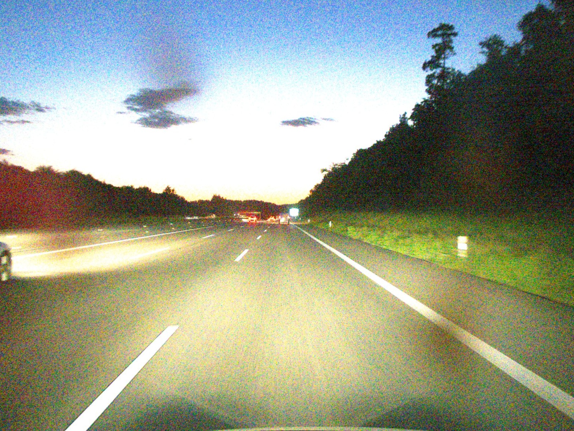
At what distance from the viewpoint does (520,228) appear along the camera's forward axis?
81.1 ft

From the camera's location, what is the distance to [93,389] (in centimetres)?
505

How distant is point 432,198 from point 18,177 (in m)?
60.1

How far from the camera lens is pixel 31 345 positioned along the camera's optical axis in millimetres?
6782

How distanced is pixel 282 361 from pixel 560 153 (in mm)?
22358

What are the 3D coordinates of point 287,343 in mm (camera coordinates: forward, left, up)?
(7002, -5, -1474)

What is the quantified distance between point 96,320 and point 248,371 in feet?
11.3

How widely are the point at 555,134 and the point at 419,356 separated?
2209 centimetres

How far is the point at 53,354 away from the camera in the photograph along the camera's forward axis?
636 cm

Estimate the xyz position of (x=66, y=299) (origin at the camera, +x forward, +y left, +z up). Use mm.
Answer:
(10223, 3860, -1404)

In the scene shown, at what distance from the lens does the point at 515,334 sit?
7689 mm

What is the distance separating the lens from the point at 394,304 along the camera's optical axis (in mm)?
10313

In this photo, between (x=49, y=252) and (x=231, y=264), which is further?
(x=49, y=252)

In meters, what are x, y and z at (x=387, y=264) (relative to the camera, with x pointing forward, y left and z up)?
(18.94, -3.30, -1.53)

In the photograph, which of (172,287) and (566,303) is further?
(172,287)

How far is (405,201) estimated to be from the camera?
195ft

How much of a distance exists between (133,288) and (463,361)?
748 cm

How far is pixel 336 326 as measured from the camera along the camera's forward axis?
8.13 metres

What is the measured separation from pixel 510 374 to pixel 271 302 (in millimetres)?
5152

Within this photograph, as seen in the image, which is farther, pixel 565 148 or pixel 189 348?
pixel 565 148

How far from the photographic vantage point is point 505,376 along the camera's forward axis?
571cm

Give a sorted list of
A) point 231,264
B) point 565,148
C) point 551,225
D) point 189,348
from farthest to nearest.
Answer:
point 565,148 > point 551,225 > point 231,264 > point 189,348

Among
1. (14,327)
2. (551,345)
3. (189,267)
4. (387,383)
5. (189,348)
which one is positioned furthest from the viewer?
(189,267)
